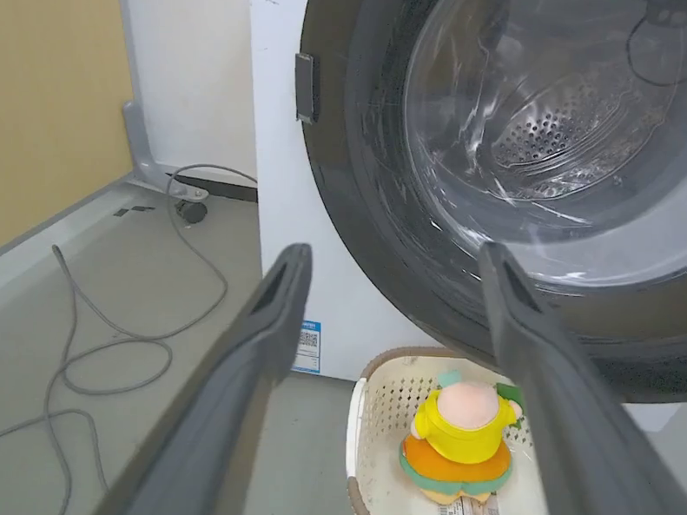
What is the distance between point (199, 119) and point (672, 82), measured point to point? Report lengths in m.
1.000
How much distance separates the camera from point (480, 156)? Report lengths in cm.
47.0
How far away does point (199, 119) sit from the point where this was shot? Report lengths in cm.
108.4
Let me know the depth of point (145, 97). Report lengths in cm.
108.2
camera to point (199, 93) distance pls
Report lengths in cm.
104.4
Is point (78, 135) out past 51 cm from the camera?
yes
